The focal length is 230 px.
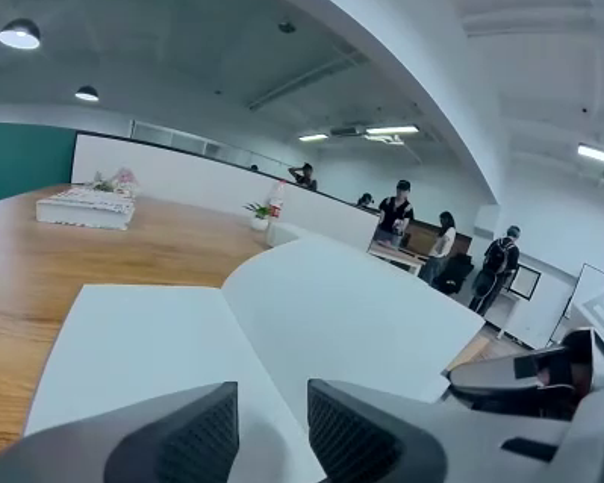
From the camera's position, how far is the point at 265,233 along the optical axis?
0.73 m

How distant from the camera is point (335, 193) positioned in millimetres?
6510

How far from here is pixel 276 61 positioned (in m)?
3.75

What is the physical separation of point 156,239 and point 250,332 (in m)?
0.28

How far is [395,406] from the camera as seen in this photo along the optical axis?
6.9 centimetres

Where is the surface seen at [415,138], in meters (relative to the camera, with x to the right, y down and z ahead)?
(2.708, -2.468, 5.123)

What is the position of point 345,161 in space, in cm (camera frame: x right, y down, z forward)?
(125.3, -227.1, 642.2)

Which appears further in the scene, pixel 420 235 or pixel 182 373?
pixel 420 235

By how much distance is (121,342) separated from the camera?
0.12 m

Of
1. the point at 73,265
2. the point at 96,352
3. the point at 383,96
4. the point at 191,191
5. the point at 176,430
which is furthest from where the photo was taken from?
the point at 383,96

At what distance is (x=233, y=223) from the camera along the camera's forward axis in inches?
29.39

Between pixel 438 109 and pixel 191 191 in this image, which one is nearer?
pixel 191 191

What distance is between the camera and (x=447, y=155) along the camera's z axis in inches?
197.02

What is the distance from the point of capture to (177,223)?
516mm

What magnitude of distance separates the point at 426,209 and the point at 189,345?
235.47 inches

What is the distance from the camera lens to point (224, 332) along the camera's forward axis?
0.17 metres

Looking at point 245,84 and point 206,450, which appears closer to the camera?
point 206,450

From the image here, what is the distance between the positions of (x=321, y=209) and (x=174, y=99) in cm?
527.8

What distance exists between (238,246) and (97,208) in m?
0.28

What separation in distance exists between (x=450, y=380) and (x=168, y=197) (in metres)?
1.01

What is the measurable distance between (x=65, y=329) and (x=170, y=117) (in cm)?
600.0

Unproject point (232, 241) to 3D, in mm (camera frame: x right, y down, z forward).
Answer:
(-157, -2, 503)

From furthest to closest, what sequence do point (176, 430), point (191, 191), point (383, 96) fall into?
point (383, 96) → point (191, 191) → point (176, 430)
